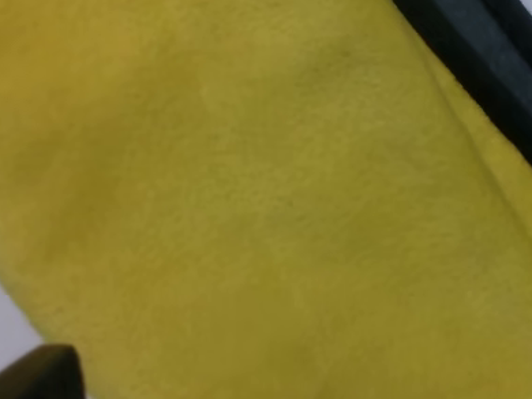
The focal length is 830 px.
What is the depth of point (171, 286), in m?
0.205
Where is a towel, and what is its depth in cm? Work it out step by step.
Location: (212, 166)
Edge pixels: (43, 333), (440, 86)
Size in pixels = sqrt((440 - 43)^2 + (333 - 86)^2) = 468 px
True size: about 11.5 cm
Distance = focal length * true size / size in pixels = 830 * 11.5 / 468 = 20.4 cm
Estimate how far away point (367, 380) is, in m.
0.211
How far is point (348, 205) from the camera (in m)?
0.211
